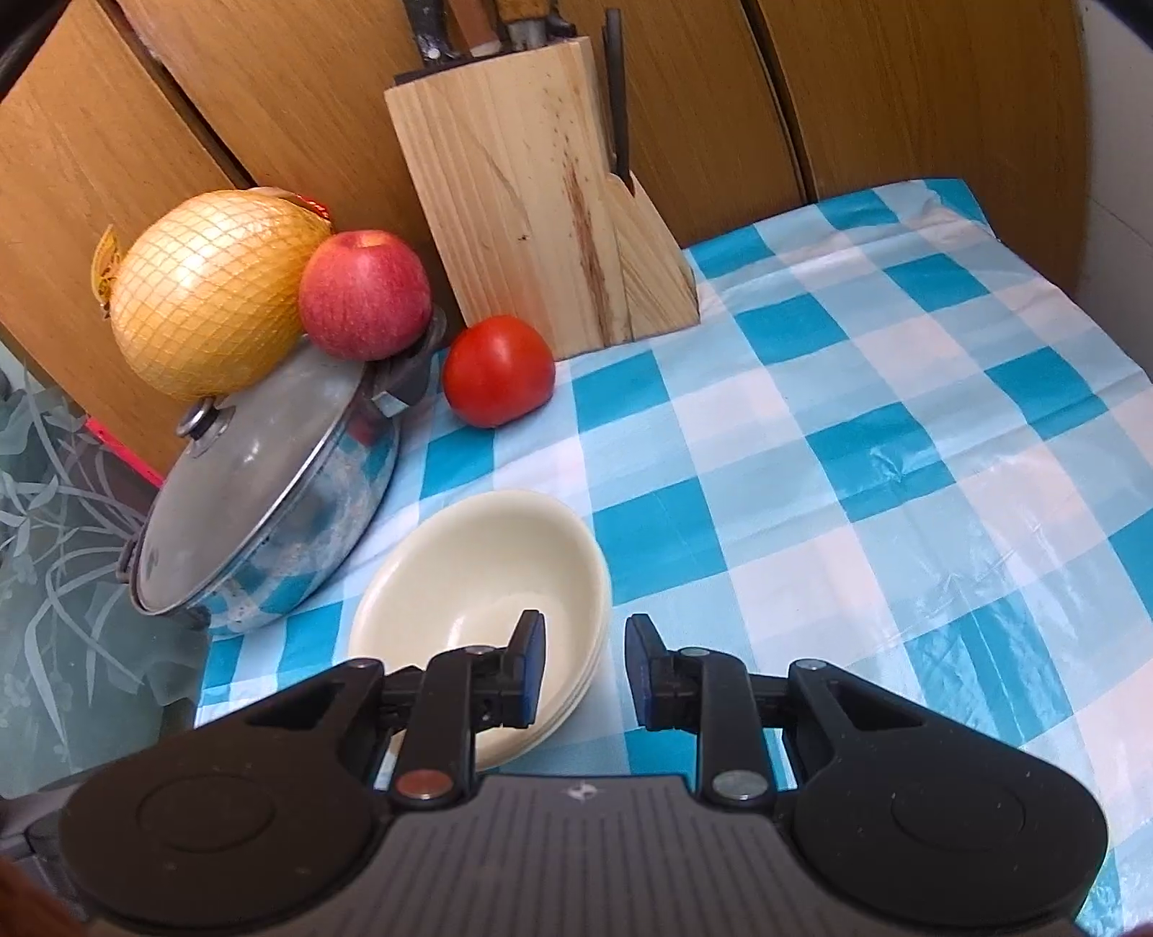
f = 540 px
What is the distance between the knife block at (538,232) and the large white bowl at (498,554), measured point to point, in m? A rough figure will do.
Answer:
0.20 meters
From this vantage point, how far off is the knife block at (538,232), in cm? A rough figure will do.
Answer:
28 centimeters
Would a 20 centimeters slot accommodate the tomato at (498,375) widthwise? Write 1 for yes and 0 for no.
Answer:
1
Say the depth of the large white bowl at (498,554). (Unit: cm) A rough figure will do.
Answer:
20 centimeters
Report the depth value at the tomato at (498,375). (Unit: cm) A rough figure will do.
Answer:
30 centimeters
